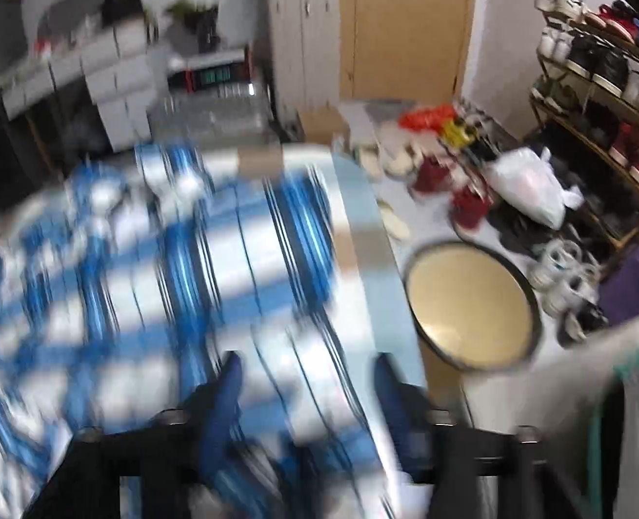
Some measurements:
How far is pixel 267,458 from pixel 268,309?
[A] 9.6 cm
[B] 5.3 cm
[C] 17.3 cm
[D] 3.0 cm
A

How far do you reckon pixel 362,292 is from pixel 453,248?
[A] 45.5 cm
[B] 31.7 cm
B

What is the Euclidean distance between pixel 194,438 and pixel 222,136?
[A] 112.3 cm
[B] 229.3 cm
A

Distance from camera to pixel 222,136: does it exceed 200 cm?
[A] No
[B] Yes
A

If you measured from the camera, how much farther would pixel 453,248 be than pixel 267,458?
[A] 16.5 cm
[B] 33.6 cm
[C] 139.3 cm
[D] 68.4 cm
B

Is pixel 194,438 less than 10 cm away from where the picture was taken?
[A] Yes
[B] No
A

Depth to pixel 362,292, please.
[A] 5.3 cm
[B] 11.2 cm
[C] 24.0 cm
C

